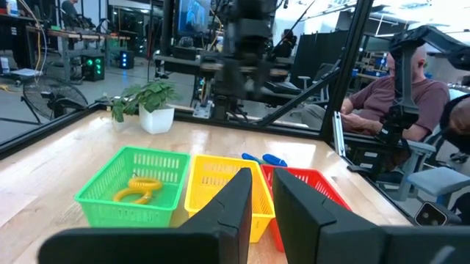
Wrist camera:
Which way and how far, on each of its three axes, should the hand travel to reach the orange-yellow spring keychain at (x=140, y=186)?
0.158 m left, then 0.143 m down, then 0.215 m forward
